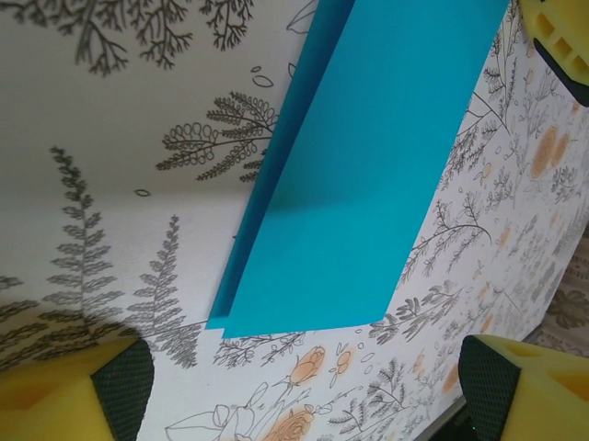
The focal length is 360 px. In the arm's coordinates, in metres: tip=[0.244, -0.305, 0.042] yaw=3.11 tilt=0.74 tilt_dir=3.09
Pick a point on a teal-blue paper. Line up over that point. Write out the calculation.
Teal-blue paper: at (359, 179)
Going straight down, the gripper lands at: (244, 302)
Error right in the picture ≈ 0.051 m
Error up in the picture ≈ 0.029 m
Picture right, in the arm's axes = (cos(yaw), sin(yaw)) = (cos(3.11), sin(3.11)) = (-1.000, 0.032)
Picture up, in the arm's axes = (-sin(yaw), cos(yaw)) = (-0.032, -1.000)
Move = error right · picture right + error up · picture up = 0.051 · (-1.000, 0.032) + 0.029 · (-0.032, -1.000) = (-0.052, -0.027) m
Target = tip + move = (0.244, -0.305) + (-0.052, -0.027) = (0.192, -0.332) m
Distance to move = √((-0.052)² + (-0.027)²) = 0.059 m
Lined up to begin with (within 0.02 m)? 0.059 ≥ 0.02, so no
